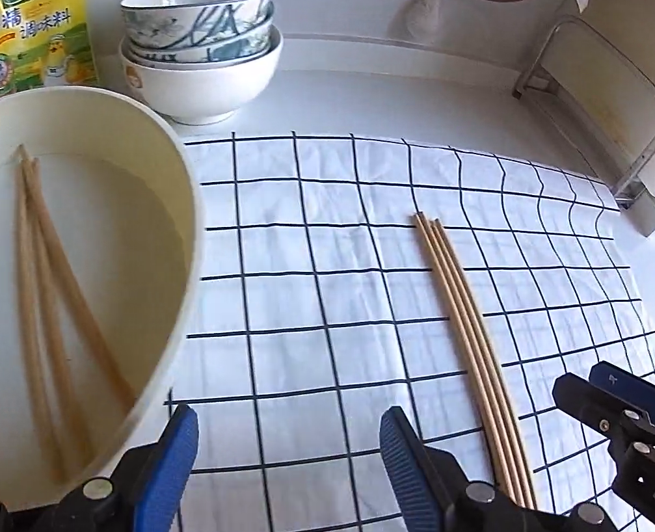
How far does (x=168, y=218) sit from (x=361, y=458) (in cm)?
18.3

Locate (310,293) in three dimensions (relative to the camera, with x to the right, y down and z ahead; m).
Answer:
(-0.011, 0.017, 0.252)

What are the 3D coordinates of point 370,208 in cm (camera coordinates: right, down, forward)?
(3.3, -4.4, 30.2)

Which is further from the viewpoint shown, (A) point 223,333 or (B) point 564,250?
(B) point 564,250

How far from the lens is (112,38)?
0.301 meters

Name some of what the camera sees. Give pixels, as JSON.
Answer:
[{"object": "single white basin", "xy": [173, 293]}]

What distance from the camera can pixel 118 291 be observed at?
19.9 cm

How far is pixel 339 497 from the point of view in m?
0.186

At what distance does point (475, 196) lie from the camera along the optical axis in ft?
1.098

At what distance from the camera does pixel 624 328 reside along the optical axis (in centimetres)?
30.3

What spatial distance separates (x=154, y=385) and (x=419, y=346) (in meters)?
0.173

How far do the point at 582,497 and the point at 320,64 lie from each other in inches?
18.80

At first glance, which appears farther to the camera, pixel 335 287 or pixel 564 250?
pixel 564 250

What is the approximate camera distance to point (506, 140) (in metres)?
0.425

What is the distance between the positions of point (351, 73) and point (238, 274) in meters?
0.304

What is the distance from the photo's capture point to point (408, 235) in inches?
11.70

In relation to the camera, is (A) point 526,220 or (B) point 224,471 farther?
(A) point 526,220

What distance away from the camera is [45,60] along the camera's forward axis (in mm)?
265
